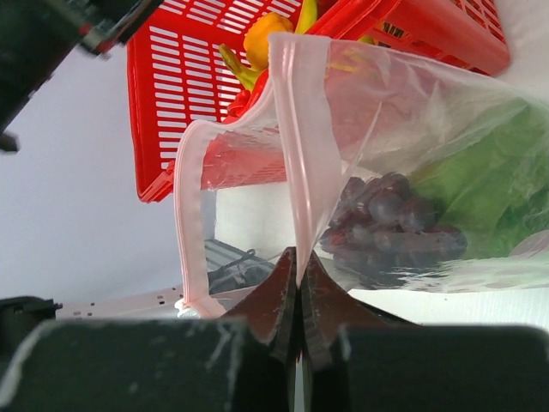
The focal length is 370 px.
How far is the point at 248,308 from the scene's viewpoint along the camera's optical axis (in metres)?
0.087

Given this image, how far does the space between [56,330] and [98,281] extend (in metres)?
0.941

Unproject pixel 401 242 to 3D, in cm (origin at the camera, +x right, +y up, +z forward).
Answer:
(5.8, -1.6, 16.5)

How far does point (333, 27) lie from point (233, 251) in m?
0.640

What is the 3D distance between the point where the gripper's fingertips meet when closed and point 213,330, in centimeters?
11.6

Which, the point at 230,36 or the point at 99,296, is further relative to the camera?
the point at 99,296

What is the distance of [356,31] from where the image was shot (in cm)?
23.0

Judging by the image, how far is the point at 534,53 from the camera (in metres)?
0.328

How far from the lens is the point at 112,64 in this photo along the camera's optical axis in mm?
784

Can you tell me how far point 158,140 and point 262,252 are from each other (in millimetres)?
289

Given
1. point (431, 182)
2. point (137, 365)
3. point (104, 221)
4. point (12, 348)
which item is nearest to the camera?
point (137, 365)

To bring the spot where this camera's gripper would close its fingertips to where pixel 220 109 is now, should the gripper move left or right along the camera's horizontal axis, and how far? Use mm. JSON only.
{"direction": "left", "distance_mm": 100}

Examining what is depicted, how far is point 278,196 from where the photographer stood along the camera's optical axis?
0.680 metres

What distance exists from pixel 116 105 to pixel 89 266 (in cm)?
36.1

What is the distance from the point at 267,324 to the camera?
7.5 cm

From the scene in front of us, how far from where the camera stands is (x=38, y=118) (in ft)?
2.426

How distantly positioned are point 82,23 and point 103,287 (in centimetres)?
74.0

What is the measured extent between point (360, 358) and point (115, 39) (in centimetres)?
31.4

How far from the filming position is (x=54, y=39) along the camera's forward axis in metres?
0.287

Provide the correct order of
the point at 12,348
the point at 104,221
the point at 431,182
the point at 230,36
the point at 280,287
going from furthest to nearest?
the point at 104,221, the point at 230,36, the point at 12,348, the point at 431,182, the point at 280,287

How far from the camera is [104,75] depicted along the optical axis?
2.563 ft

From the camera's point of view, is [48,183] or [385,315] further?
[48,183]

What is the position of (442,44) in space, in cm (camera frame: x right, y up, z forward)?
(12.8, 12.4, 27.4)

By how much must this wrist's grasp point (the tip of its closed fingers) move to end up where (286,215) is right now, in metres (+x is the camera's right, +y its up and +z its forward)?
(0.012, 0.001, 0.513)

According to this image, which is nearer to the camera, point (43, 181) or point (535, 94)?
point (535, 94)

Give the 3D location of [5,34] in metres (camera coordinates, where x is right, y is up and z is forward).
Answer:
(-0.188, 0.120, 0.274)

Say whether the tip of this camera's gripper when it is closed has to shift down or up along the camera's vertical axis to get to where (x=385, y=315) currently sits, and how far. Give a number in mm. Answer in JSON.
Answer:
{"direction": "down", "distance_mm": 122}
